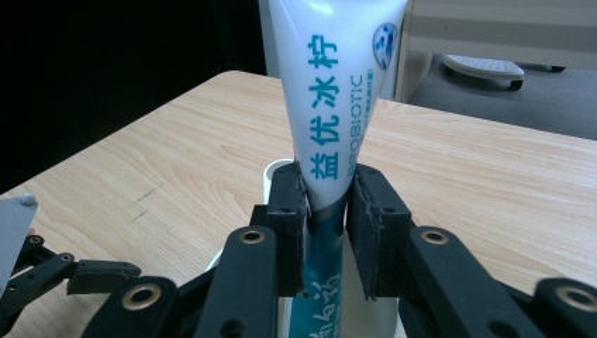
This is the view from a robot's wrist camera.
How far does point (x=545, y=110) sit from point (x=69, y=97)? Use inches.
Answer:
79.0 in.
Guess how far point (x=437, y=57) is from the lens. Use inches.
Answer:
72.0 in.
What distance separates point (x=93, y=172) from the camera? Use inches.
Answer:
13.5 in.
